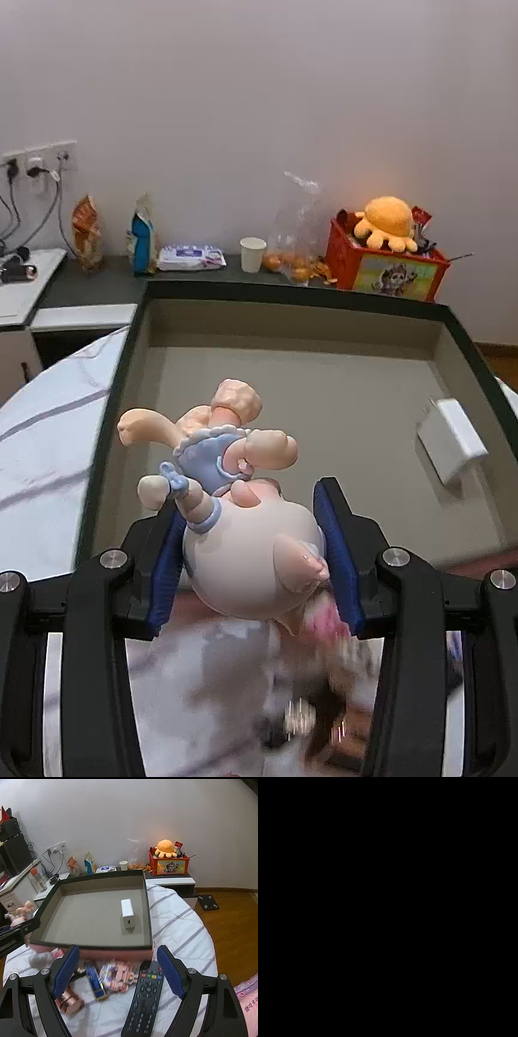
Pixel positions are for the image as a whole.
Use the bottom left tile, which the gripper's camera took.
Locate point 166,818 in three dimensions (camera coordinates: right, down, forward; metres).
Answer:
(0.346, -0.792, 0.828)

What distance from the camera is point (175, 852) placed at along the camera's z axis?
927 mm

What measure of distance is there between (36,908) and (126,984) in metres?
1.188

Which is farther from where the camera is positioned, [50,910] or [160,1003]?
[50,910]

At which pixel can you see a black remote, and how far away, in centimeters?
(145, 995), 15.5 centimeters

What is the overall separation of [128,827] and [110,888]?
837 millimetres

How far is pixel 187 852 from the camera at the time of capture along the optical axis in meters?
1.052

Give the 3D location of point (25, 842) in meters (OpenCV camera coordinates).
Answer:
(-1.009, -0.694, 0.767)

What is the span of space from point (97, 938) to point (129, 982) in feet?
0.385

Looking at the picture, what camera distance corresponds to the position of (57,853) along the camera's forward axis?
0.992m

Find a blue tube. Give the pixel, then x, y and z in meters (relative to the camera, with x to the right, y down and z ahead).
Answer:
(95,979), at (-0.055, 0.124, 0.179)

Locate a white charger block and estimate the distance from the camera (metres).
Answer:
[127, 910], 0.248 metres

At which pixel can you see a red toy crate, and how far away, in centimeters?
[169, 865], 93.2 centimeters

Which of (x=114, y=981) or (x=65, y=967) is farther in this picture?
(x=114, y=981)

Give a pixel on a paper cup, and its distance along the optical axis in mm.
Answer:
(123,865), 1045 mm

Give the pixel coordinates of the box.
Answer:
(146, 906)

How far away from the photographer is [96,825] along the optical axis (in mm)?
869

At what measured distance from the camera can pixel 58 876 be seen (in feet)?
3.655

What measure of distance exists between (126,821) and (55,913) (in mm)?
956

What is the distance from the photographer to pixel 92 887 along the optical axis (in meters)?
0.371

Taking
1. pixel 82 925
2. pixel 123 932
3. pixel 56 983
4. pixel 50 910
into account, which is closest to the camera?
pixel 56 983

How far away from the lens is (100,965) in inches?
8.29

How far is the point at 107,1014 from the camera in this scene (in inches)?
5.57
